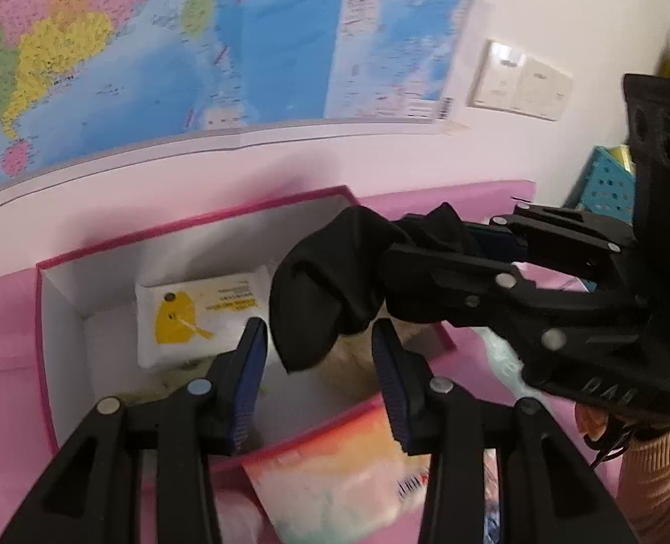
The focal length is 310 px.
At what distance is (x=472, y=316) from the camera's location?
0.306ft

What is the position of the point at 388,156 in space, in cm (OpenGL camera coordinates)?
(5.9, 12.4, -31.7)

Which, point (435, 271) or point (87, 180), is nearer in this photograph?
point (435, 271)

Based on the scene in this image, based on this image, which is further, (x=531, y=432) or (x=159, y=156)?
(x=159, y=156)

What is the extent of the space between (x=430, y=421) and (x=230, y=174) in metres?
0.250

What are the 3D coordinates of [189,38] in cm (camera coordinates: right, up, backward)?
(-9.5, 15.3, -14.6)

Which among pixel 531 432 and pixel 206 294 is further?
pixel 206 294

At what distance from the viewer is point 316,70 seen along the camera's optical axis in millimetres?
207

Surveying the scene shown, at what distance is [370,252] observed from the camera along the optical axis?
11.3 centimetres

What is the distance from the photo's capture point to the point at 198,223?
0.224 meters

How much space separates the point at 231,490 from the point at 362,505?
8.3 cm

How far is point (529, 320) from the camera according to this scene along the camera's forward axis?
7.8 centimetres

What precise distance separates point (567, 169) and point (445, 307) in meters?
0.715

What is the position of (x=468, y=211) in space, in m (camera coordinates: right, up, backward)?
(0.200, 0.087, -0.427)

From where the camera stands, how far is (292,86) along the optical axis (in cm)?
21.2

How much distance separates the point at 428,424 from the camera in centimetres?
7.1

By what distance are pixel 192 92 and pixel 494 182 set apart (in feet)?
1.435

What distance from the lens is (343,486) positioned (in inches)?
6.57

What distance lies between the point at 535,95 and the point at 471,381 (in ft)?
1.247

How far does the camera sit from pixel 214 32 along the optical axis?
0.151 meters

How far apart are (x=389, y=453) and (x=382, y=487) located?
26mm

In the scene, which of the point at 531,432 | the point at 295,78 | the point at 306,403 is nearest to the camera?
the point at 531,432

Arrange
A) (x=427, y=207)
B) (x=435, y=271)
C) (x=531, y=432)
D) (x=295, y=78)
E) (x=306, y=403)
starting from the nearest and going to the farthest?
(x=531, y=432), (x=435, y=271), (x=295, y=78), (x=306, y=403), (x=427, y=207)
